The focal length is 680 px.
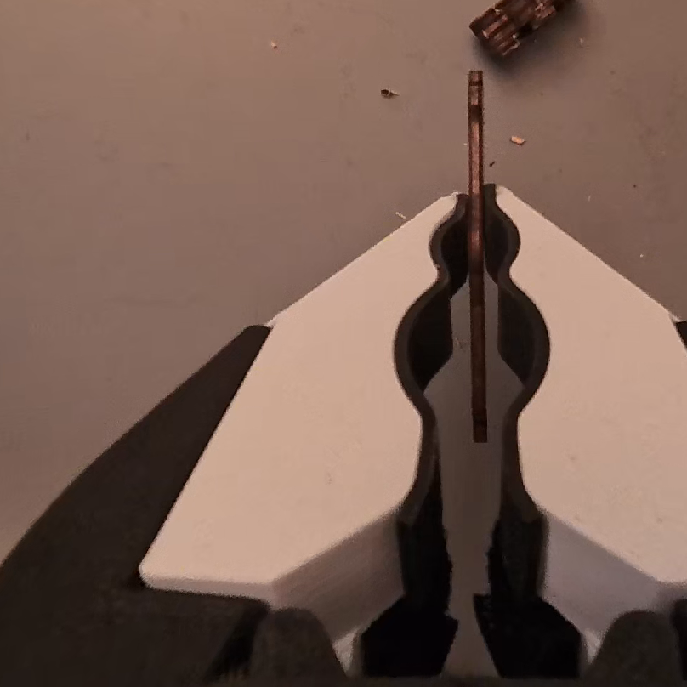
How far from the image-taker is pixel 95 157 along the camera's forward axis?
7.50 inches

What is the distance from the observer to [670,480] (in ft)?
0.231

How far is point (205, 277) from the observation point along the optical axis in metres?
0.197

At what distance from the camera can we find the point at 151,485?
8.2 centimetres
